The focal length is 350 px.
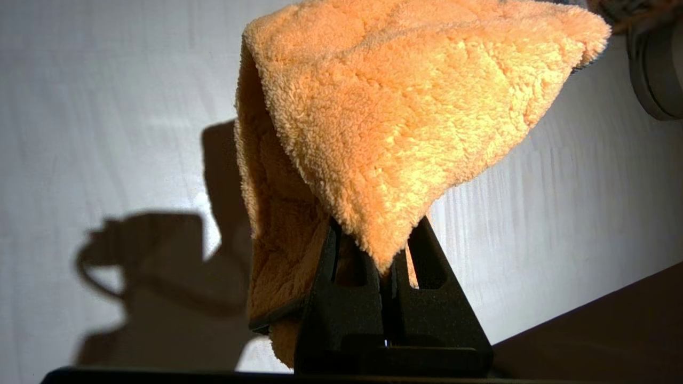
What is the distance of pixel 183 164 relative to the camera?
279 millimetres

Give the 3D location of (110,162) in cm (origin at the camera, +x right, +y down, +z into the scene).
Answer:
(-17.5, -2.5, 25.9)

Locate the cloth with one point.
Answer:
(394, 117)

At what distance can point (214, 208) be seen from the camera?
286 mm

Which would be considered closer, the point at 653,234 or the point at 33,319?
the point at 33,319

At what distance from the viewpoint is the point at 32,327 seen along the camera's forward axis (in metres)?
0.236

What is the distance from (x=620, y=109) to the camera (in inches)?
19.86

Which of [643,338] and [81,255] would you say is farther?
[643,338]

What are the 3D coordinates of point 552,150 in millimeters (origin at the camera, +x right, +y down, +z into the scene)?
(269, -59, 446)

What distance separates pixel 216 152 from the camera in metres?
0.289

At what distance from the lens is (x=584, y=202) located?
1.526 ft

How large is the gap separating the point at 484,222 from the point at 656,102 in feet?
1.186

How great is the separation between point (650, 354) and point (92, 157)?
714mm

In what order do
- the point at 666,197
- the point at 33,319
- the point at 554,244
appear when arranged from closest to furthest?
the point at 33,319 < the point at 554,244 < the point at 666,197

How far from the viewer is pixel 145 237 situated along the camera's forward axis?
0.265 meters

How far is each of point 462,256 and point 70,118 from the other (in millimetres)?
377

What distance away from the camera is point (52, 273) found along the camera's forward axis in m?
0.241

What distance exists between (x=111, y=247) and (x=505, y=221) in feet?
1.293
